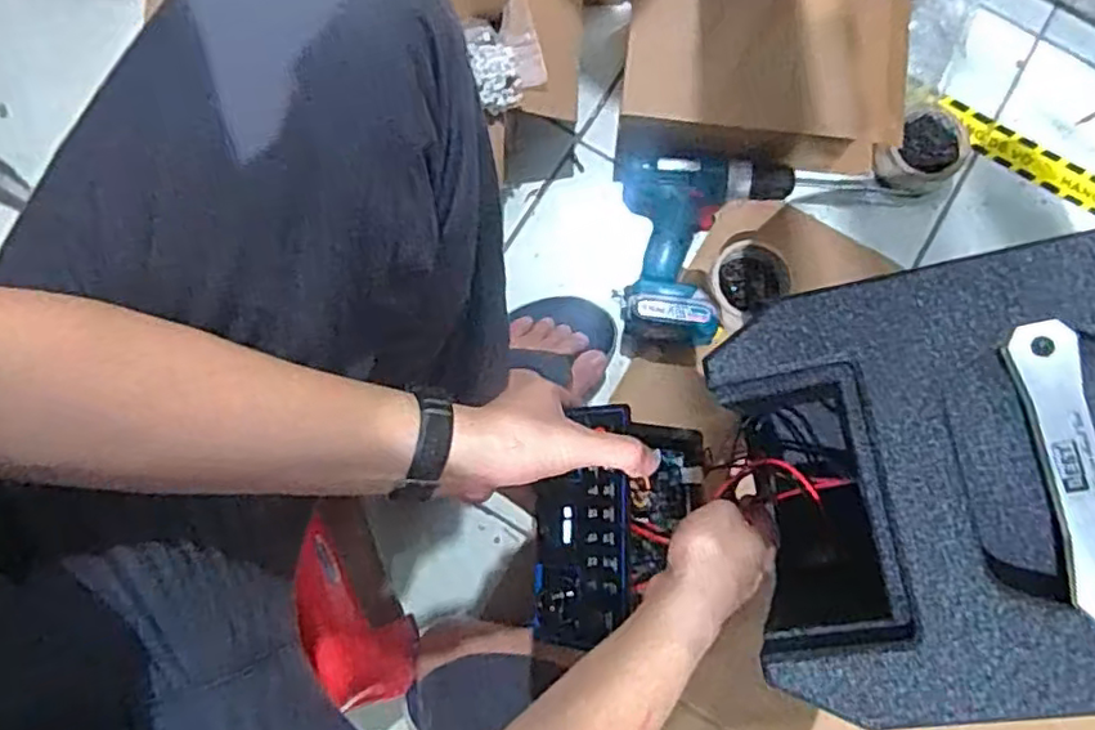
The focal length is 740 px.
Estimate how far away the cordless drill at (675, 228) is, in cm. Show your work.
Edges: (702, 158), (702, 346)
Actual size ~ 20.1 cm
Size in pixels = 346 - 158 = 188 px
Distance from the camera = focal length * actual size / size in pixels = 740 * 20.1 / 188 = 79.1 cm
